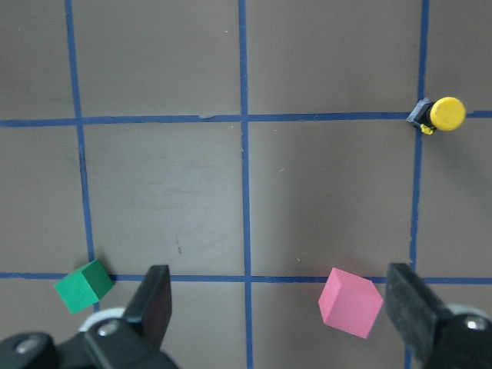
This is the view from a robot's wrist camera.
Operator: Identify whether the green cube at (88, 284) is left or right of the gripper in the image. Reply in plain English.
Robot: Confirmed: left.
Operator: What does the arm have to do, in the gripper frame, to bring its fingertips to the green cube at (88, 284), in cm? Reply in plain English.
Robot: You'd move 25 cm left, 17 cm down and 31 cm forward.
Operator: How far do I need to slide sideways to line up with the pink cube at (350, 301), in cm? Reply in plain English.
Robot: I'd say 11 cm right.
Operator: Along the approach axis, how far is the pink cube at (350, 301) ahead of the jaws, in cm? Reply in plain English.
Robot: Still 28 cm.
